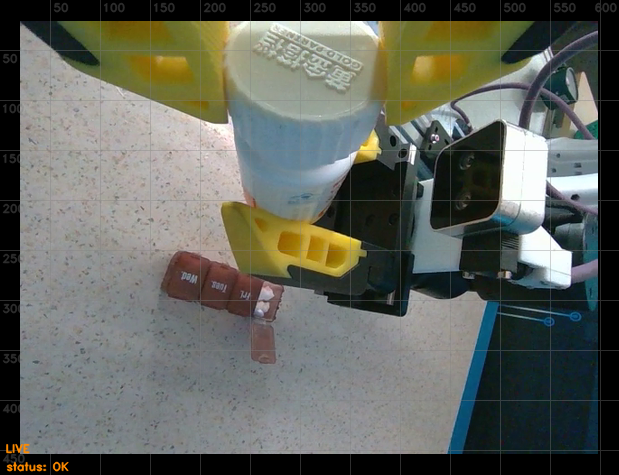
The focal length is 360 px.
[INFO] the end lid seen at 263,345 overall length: 41 millimetres
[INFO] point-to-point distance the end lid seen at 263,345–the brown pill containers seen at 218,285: 71 millimetres
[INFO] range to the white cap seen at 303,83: 77 millimetres
